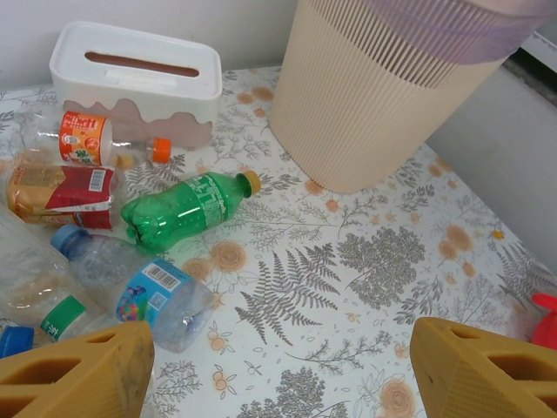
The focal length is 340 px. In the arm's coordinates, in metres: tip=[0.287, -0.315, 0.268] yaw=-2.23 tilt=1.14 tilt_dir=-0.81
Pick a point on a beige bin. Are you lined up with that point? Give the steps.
Beige bin: at (383, 96)
Spot straight below the gripper: below the image
Error right in the image ≈ 0.142 m
Error up in the image ≈ 0.291 m
Image right, in the arm's axes = (cos(yaw), sin(yaw)) = (cos(-2.23), sin(-2.23)) = (-0.612, -0.790)
Image up, in the arm's axes = (-sin(yaw), cos(yaw)) = (0.790, -0.612)
Move = error right × image right + error up × image up = 0.142 × (-0.612, -0.790) + 0.291 × (0.790, -0.612) = (0.143, -0.290) m
New position = tip + move = (0.287, -0.315) + (0.143, -0.290) = (0.430, -0.605) m
Length of the move = √(0.143² + (-0.290)²) = 0.323 m
Lined up (within 0.02 m)? 0.323 ≥ 0.02, so no
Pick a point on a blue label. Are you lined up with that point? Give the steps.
Blue label: at (130, 287)
Spot straight below the gripper: below the image
Error right in the image ≈ -0.071 m
Error up in the image ≈ 0.095 m
Image right, in the arm's axes = (cos(yaw), sin(yaw)) = (cos(-2.23), sin(-2.23)) = (-0.612, -0.790)
Image up, in the arm's axes = (-sin(yaw), cos(yaw)) = (0.790, -0.612)
Move = error right × image right + error up × image up = -0.071 × (-0.612, -0.790) + 0.095 × (0.790, -0.612) = (0.119, -0.002) m
New position = tip + move = (0.287, -0.315) + (0.119, -0.002) = (0.406, -0.317) m
Length of the move = √(0.119² + (-0.002)²) = 0.119 m
Lined up (within 0.02 m)? 0.119 ≥ 0.02, so no
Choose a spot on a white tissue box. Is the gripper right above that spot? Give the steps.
White tissue box: at (135, 74)
Spot straight below the gripper: below the image
Error right in the image ≈ -0.127 m
Error up in the image ≈ 0.345 m
Image right, in the arm's axes = (cos(yaw), sin(yaw)) = (cos(-2.23), sin(-2.23)) = (-0.612, -0.790)
Image up, in the arm's axes = (-sin(yaw), cos(yaw)) = (0.790, -0.612)
Move = error right × image right + error up × image up = -0.127 × (-0.612, -0.790) + 0.345 × (0.790, -0.612) = (0.350, -0.111) m
New position = tip + move = (0.287, -0.315) + (0.350, -0.111) = (0.637, -0.426) m
Length of the move = √(0.350² + (-0.111)²) = 0.367 m
Lined up (within 0.02 m)? 0.367 ≥ 0.02, so no
